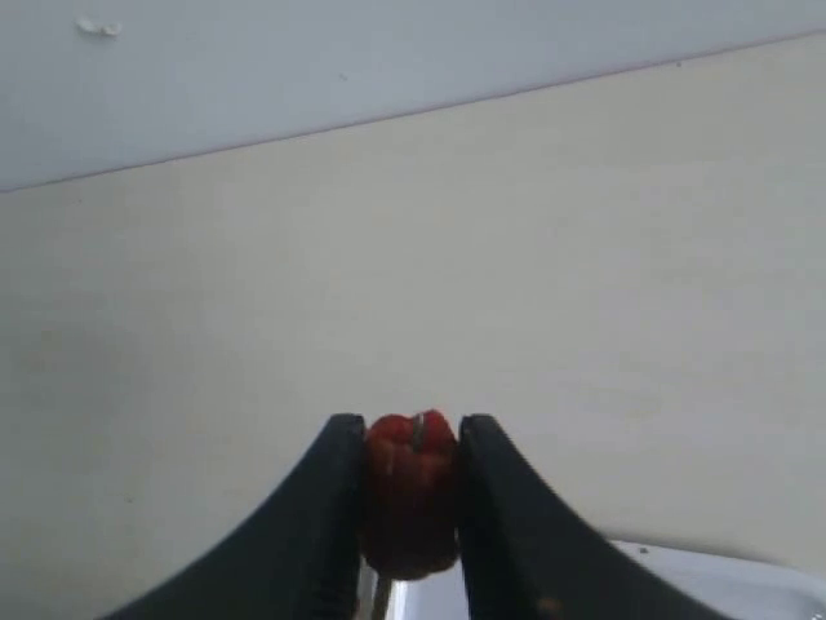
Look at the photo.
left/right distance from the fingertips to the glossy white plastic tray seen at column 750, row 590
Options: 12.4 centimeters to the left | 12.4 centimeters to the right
12.4 centimeters to the right
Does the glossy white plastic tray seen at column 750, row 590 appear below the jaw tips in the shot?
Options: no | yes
yes
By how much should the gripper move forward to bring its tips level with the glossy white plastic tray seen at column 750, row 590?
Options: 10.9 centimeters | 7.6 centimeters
7.6 centimeters
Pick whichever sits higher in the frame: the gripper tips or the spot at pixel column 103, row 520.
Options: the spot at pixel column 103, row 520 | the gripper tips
the gripper tips
